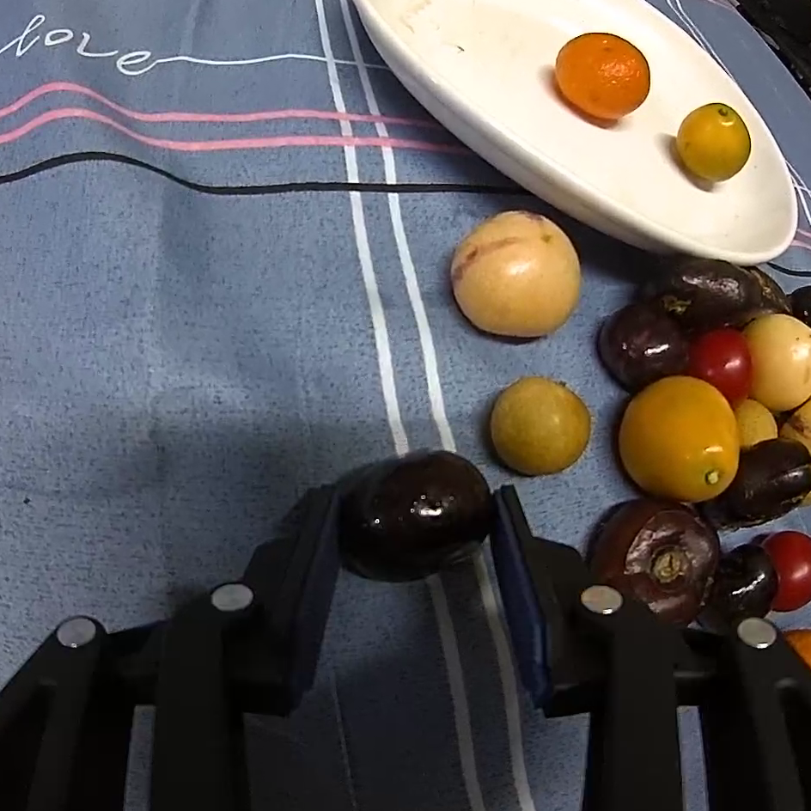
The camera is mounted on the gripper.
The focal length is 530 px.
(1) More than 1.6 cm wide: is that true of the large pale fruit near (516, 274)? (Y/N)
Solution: Y
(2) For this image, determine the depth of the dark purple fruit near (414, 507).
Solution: It's 10.9 cm away.
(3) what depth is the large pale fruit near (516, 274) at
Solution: Maybe 14.6 cm.
